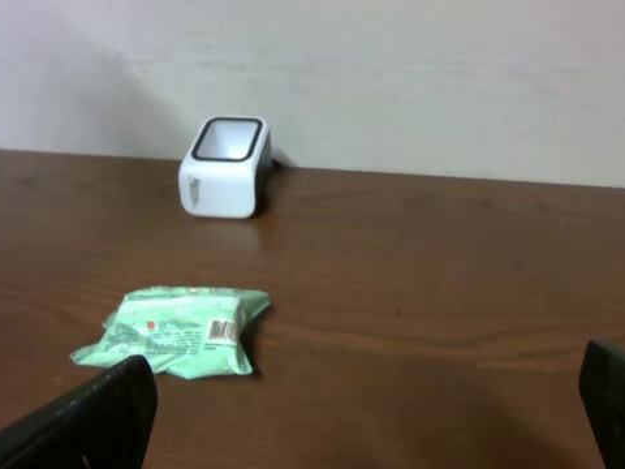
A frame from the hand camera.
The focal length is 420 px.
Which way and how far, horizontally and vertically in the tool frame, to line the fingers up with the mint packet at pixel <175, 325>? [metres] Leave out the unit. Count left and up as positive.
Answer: 0.132, -0.113
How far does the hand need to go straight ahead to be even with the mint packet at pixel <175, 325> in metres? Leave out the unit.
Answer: 0.173
